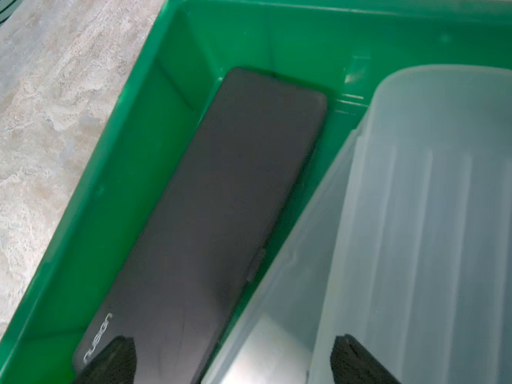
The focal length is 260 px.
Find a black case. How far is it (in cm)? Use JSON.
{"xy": [194, 257], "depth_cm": 14.7}
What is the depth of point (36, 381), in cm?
13.3
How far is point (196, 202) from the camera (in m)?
0.156
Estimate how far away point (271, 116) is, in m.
0.155
